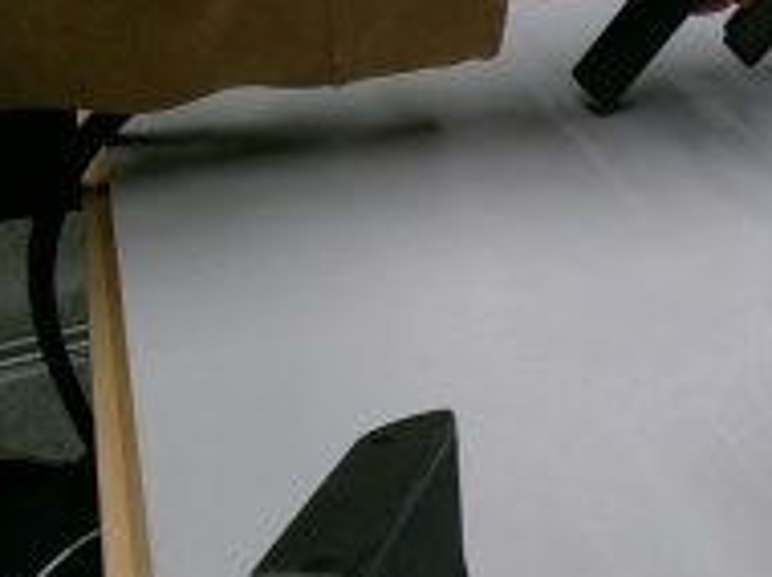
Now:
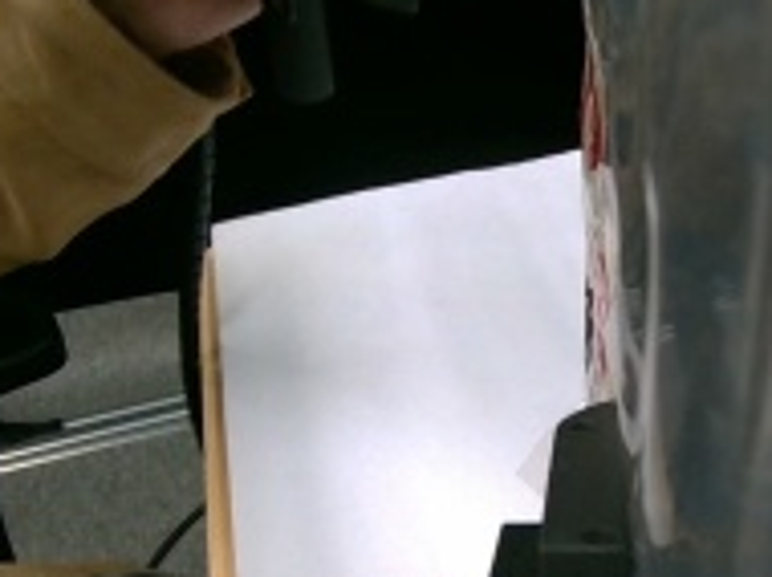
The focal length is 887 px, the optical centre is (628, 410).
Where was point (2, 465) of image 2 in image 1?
out of view
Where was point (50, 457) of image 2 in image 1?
out of view
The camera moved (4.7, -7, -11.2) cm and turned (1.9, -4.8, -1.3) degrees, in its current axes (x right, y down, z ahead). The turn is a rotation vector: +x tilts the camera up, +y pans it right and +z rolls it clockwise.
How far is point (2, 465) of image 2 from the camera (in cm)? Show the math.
Match in image 1: out of view, so can't triangulate
Depth by eye ≈ 134.2 cm
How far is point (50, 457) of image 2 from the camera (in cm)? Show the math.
Match in image 1: out of view, so can't triangulate
Depth by eye ≈ 135.1 cm
